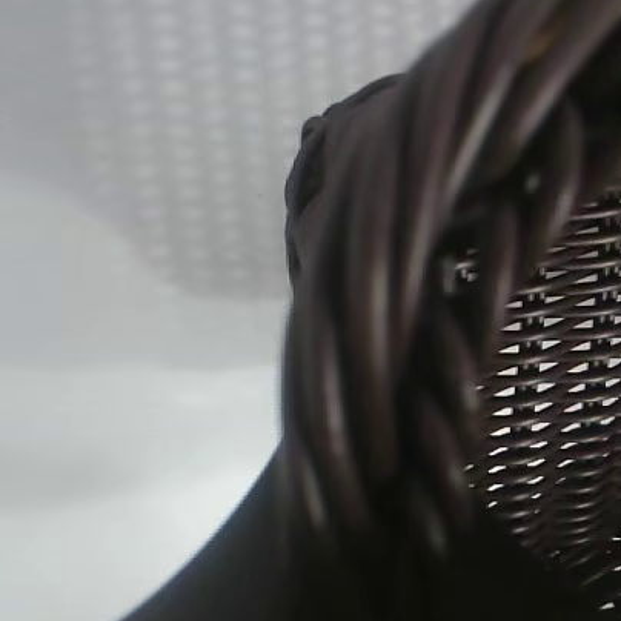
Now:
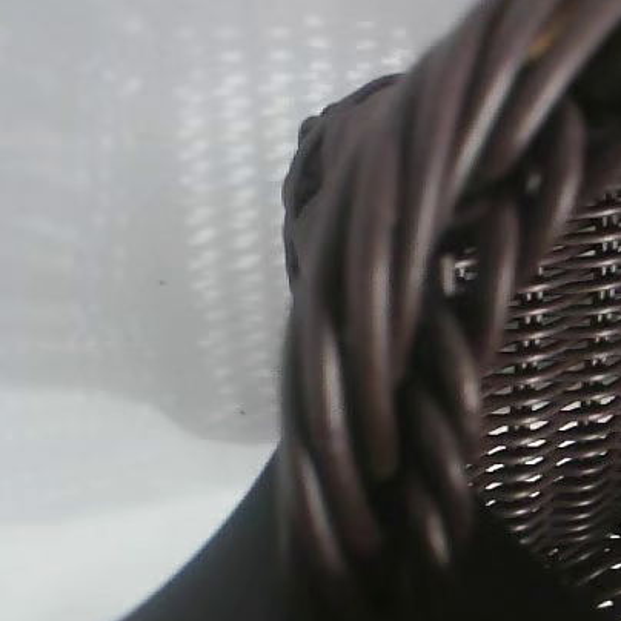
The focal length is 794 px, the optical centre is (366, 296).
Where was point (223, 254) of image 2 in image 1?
[281, 158]
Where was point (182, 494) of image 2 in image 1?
[221, 368]
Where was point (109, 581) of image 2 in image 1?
[151, 439]
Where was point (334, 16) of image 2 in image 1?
out of view
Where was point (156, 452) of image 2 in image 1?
[204, 326]
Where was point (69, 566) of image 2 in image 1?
[120, 417]
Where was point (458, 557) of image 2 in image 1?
on the gripper
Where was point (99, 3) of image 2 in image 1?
out of view
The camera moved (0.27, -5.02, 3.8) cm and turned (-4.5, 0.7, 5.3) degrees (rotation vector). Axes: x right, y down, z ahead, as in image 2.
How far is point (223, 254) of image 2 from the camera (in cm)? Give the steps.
Same point in image 1: (281, 158)
Lens distortion: small
Without the rotation = (281, 158) rotated by (4.5, -0.7, -5.3) degrees = (254, 102)
Shift in y = 102 - 254 = -152 px
Pixels from centre = 102 - 296 = -194 px
Depth = (focal length × move down - pixels from centre × move ahead) / shift = (794 × (-5.02) - (-194) × 3.8) / (-152) = (-3985.88 - (-737.2)) / (-152) = -3248.68 / (-152) = 21.4 cm
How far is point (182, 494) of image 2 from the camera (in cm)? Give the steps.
Same point in image 1: (221, 368)
Lens distortion: small
Without the rotation = (221, 368) rotated by (4.5, -0.7, -5.3) degrees = (216, 319)
Shift in y = 319 - 494 = -175 px
Pixels from centre = 319 - 296 = 23 px
Depth = (focal length × move down - pixels from centre × move ahead) / shift = (794 × (-5.02) - 23 × 3.8) / (-175) = (-3985.88 - 87.4) / (-175) = -4073.28 / (-175) = 23.3 cm
